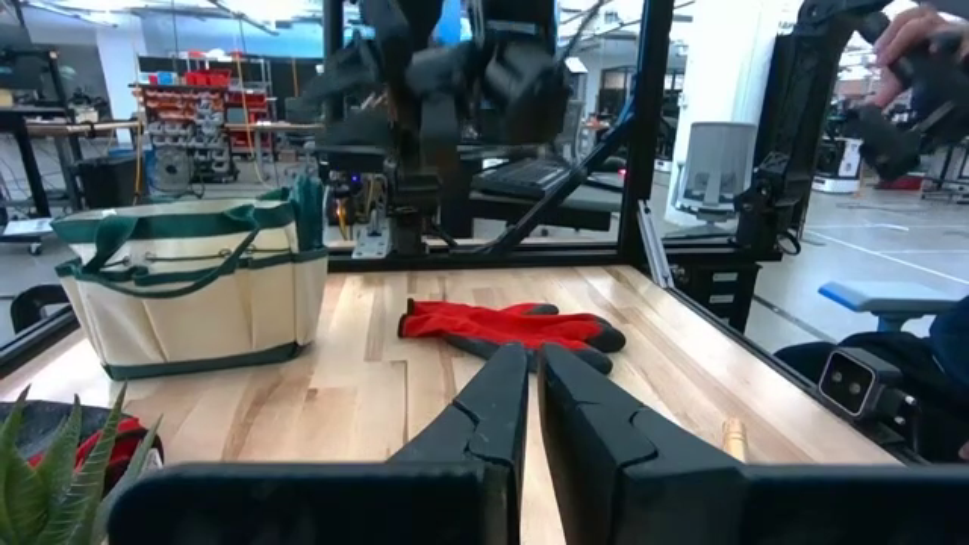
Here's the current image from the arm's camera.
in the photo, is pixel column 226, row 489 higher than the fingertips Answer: No
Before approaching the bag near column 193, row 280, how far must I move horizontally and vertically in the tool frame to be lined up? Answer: Left by 24.0 centimetres / down by 7.6 centimetres
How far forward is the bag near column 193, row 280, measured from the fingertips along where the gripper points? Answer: 25.6 centimetres
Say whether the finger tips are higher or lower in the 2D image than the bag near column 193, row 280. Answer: Lower
